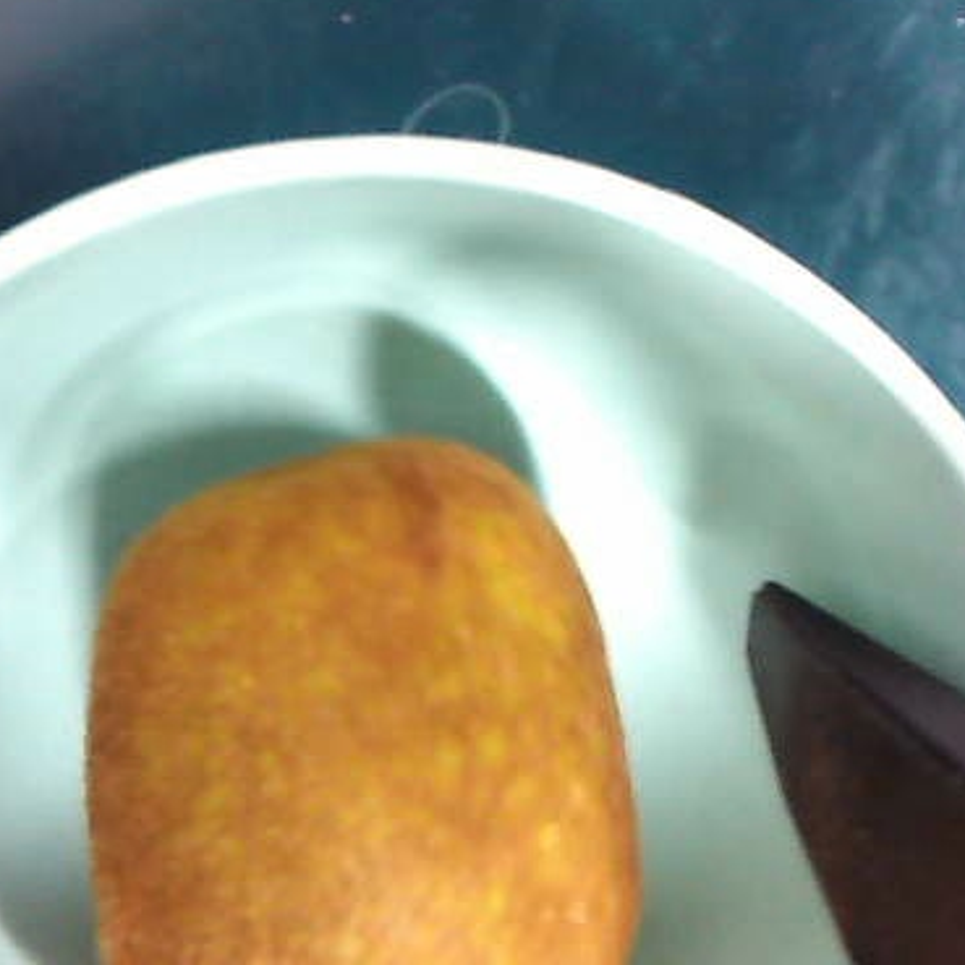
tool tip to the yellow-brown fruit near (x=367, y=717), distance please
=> 1.5cm
